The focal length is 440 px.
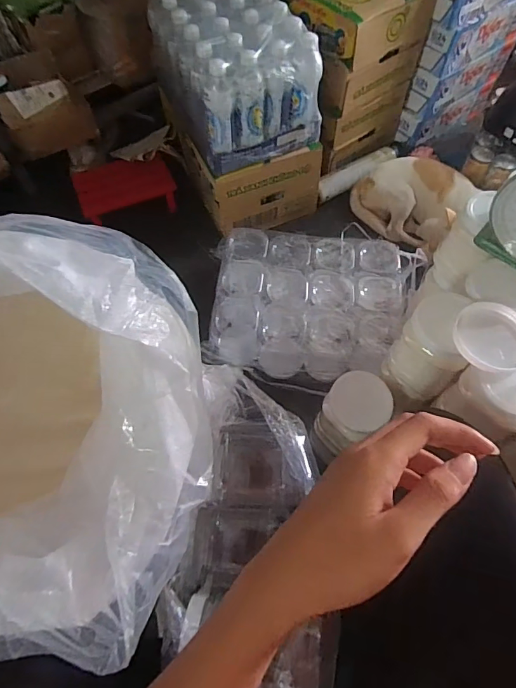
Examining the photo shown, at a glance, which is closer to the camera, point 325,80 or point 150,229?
point 325,80

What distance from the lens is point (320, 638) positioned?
452 millimetres

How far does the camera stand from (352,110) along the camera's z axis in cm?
102.7

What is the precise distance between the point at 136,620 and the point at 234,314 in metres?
0.650

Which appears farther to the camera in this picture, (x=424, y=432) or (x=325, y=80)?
(x=325, y=80)

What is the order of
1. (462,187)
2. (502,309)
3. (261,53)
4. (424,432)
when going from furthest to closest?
(462,187) → (261,53) → (502,309) → (424,432)

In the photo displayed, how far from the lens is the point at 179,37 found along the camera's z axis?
2.764 feet

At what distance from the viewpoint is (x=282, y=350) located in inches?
39.22

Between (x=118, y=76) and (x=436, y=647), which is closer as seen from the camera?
(x=436, y=647)

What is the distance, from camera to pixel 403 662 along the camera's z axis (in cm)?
40.2

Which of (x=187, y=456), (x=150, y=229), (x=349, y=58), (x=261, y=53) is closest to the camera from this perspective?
(x=187, y=456)

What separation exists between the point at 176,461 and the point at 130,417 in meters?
0.051

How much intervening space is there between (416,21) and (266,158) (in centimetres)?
48.0

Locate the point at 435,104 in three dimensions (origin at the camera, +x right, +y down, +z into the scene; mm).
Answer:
(501, -679, 1169)

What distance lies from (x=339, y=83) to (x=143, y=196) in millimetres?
575

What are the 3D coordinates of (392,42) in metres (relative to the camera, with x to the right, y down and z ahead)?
(0.310, -0.698, 0.942)

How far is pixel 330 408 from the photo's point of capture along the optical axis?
2.252 ft

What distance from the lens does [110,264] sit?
34.6 cm

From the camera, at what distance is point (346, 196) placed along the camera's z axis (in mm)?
1181

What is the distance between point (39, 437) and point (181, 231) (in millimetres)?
752

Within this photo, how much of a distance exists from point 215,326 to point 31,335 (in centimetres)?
38.2

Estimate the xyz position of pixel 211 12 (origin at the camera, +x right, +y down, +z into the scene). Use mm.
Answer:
(-99, -696, 856)

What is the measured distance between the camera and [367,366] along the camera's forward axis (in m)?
0.894
